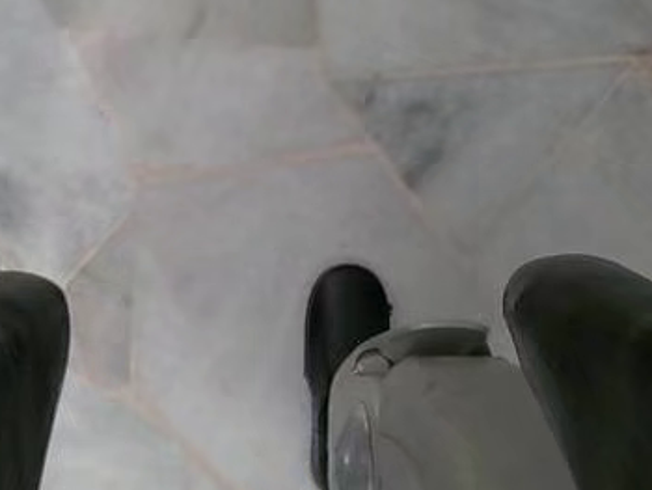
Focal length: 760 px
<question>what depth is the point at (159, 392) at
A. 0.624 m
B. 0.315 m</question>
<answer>A</answer>
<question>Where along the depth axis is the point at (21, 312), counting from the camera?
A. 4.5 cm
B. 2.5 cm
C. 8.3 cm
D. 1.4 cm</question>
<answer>C</answer>
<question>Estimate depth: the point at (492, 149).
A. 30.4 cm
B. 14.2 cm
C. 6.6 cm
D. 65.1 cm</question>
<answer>D</answer>
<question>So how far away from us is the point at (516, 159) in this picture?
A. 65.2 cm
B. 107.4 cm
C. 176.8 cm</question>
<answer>A</answer>
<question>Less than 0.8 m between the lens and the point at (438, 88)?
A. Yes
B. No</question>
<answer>A</answer>
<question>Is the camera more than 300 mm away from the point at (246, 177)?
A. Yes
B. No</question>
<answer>A</answer>
